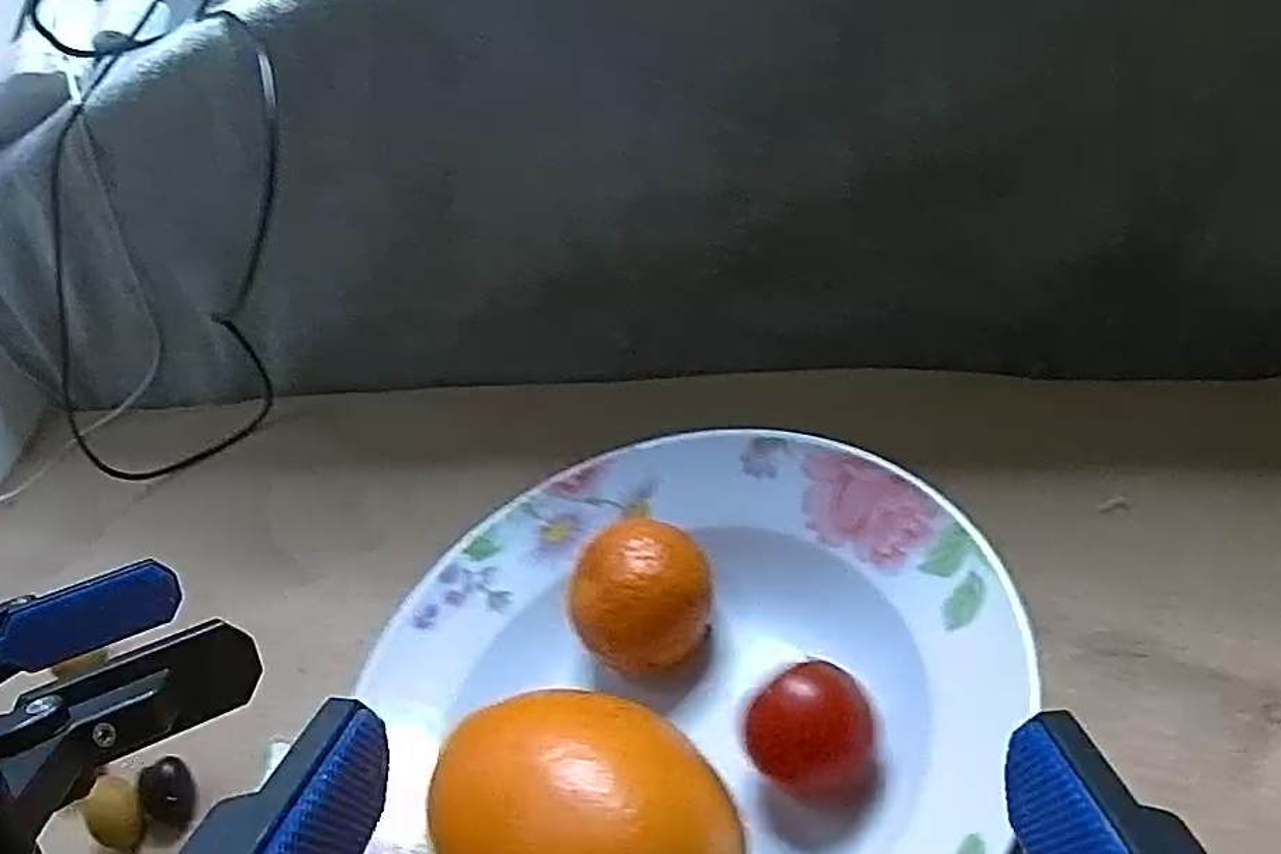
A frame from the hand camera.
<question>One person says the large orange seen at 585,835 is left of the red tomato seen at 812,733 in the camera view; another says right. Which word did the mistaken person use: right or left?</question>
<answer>Right.</answer>
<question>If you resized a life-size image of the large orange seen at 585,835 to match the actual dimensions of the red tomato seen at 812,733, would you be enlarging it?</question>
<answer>No.</answer>
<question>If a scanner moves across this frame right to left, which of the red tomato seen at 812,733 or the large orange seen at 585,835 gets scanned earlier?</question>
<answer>The red tomato.</answer>
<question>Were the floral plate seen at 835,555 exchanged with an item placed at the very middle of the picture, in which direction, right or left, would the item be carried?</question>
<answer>Right.</answer>
